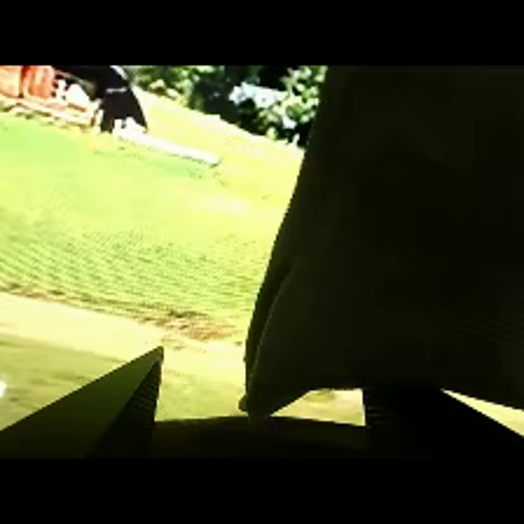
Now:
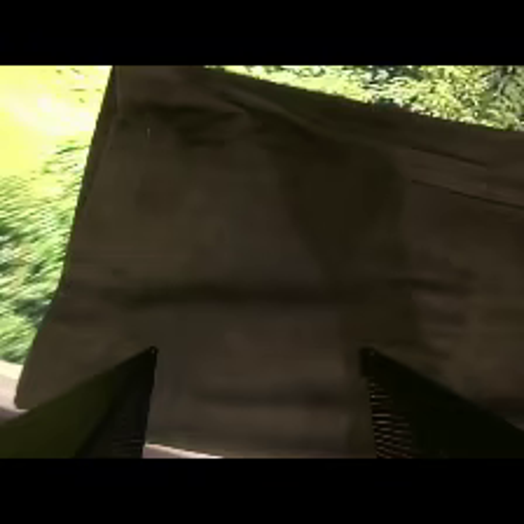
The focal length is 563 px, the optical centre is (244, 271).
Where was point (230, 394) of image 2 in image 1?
out of view
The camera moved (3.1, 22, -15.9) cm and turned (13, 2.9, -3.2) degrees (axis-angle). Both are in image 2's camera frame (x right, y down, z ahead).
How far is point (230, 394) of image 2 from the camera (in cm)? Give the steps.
Match in image 1: out of view, so can't triangulate
Depth by eye ≈ 34.2 cm
